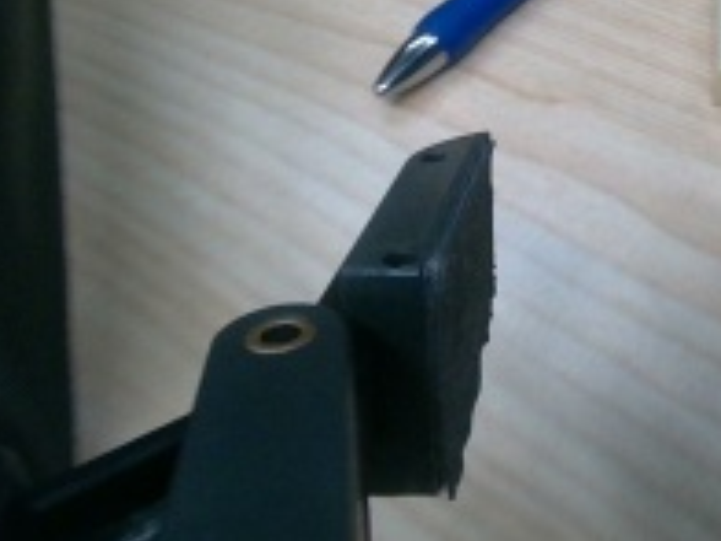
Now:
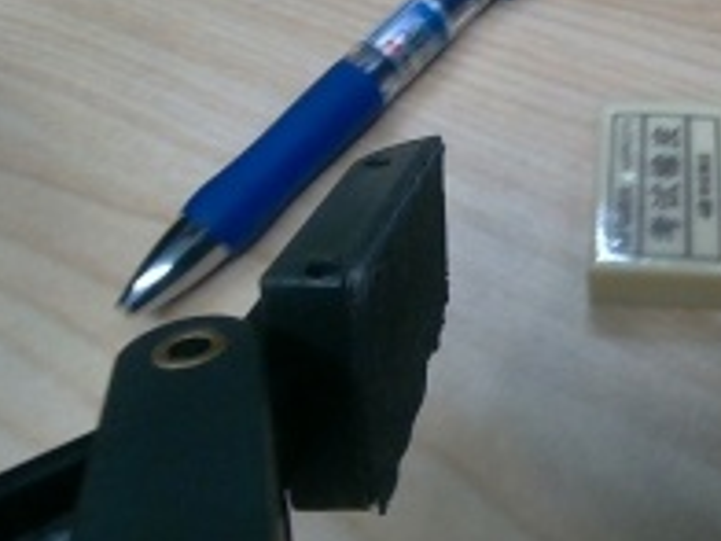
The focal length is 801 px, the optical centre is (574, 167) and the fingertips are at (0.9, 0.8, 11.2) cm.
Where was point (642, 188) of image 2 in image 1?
out of view
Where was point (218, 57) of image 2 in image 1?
out of view
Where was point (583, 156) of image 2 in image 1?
[703, 13]
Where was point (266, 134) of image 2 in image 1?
out of view
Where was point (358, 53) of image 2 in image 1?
out of view
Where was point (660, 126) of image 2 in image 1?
out of view
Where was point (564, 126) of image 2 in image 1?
out of view
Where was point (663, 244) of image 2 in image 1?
out of view
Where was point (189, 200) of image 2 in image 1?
[420, 21]
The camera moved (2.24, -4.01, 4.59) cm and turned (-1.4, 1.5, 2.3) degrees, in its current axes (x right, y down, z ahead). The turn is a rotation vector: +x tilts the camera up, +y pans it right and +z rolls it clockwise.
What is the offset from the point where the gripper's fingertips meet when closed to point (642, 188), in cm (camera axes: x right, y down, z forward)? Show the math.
Match in image 1: out of view, so can't triangulate
Estimated depth: about 12.5 cm
Right of the camera = (x - centre x) * depth / focal length = (642 - 574) * 12.5 / 801 = 1.1 cm
Down from the camera = (y - centre y) * depth / focal length = (188 - 167) * 12.5 / 801 = 0.3 cm
From the fingertips = (right, down, depth) - fingertips = (1.1, 0.3, 12.5) - (0.9, 0.8, 11.2) = (0.2, -0.5, 1.3) cm
If I closed now, would that point be between the fingertips? maybe
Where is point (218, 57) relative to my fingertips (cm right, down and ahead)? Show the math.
Match in image 1: out of view, so can't triangulate
Estimated depth: about 16.1 cm
Right of the camera = (x - centre x) * depth / focal length = (218 - 574) * 16.1 / 801 = -7.2 cm
Down from the camera = (y - centre y) * depth / focal length = (57 - 167) * 16.1 / 801 = -2.2 cm
From the fingertips = (right, down, depth) - fingertips = (-7.2, -2.2, 16.1) - (0.9, 0.8, 11.2) = (-8.1, -3.0, 4.9) cm
If I closed now, would that point be between the fingertips? no
